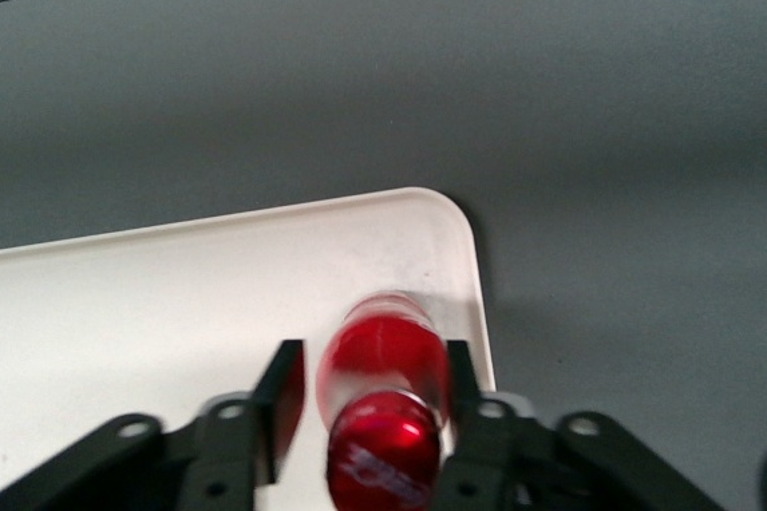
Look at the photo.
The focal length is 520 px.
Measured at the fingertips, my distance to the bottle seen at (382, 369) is 0.7 inches.
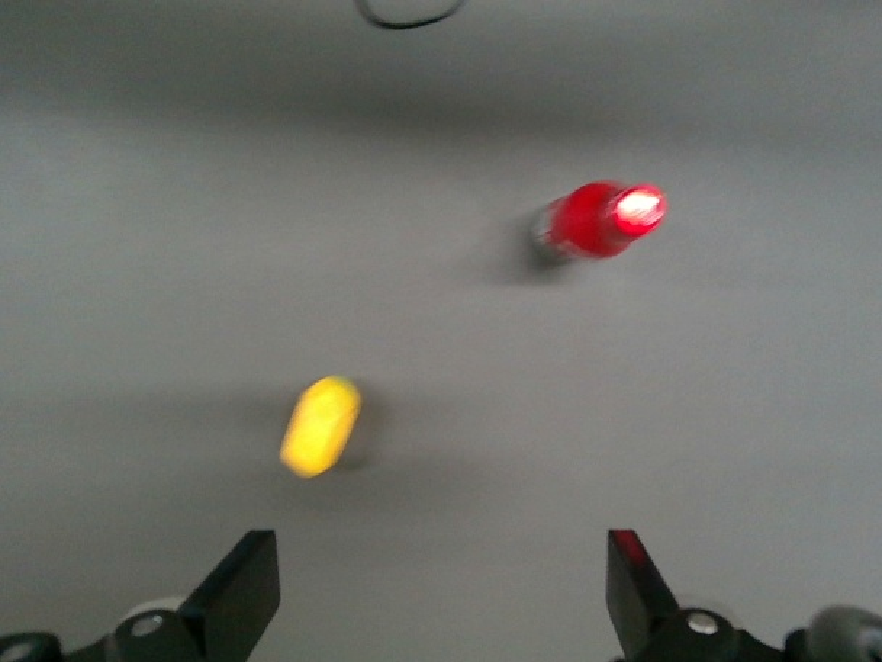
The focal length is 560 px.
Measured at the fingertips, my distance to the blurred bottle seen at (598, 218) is 8.9 inches.
